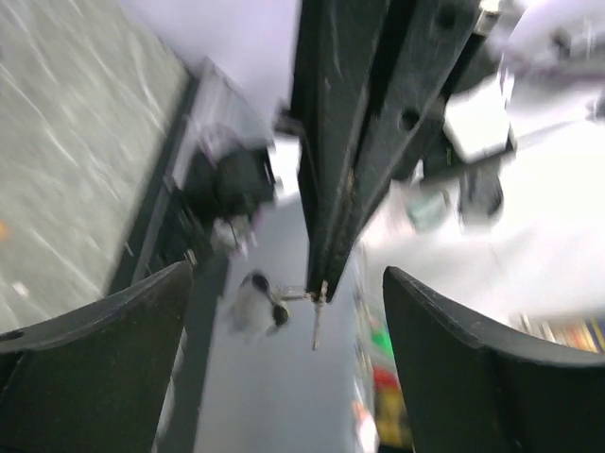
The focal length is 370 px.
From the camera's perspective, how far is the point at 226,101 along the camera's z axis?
2.211 ft

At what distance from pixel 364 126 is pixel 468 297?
1.702 m

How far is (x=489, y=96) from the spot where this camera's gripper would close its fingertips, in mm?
300

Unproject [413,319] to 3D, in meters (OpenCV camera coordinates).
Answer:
(0.033, 0.027, 0.110)

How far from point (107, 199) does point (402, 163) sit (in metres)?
0.374

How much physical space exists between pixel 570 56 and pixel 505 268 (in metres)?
1.012

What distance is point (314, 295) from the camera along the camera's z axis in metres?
0.154

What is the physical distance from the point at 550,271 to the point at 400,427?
3.038ft

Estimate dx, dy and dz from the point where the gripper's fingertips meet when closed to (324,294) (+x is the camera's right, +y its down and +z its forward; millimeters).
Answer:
(16, 10, 4)

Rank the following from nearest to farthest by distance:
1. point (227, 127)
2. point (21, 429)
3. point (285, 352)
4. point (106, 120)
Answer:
point (21, 429) < point (106, 120) < point (285, 352) < point (227, 127)

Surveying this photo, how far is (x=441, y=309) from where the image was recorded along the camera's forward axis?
9.8cm

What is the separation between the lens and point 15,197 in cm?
35.6

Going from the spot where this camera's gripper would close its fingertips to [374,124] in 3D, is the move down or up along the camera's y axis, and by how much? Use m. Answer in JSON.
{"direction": "up", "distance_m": 0.057}

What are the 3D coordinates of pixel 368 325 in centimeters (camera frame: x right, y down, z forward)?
(15.5, 22.4, 85.8)

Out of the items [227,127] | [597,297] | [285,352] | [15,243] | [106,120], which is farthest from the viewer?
[597,297]

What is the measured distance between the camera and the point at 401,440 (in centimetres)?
95.0

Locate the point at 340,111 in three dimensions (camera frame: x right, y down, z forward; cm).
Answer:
(1.5, -4.4, 13.8)

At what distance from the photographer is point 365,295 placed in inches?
34.24

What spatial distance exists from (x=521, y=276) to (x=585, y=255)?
0.761 ft

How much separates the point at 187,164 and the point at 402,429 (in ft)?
2.824

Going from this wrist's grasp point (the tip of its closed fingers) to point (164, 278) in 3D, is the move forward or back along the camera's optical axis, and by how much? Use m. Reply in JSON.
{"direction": "back", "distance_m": 0.026}

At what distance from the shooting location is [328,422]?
646mm

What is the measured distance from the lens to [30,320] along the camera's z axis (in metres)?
0.337

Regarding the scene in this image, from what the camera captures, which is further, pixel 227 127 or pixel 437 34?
pixel 227 127

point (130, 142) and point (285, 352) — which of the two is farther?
point (285, 352)

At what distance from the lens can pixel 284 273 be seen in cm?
66.5

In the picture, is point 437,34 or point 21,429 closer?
point 21,429
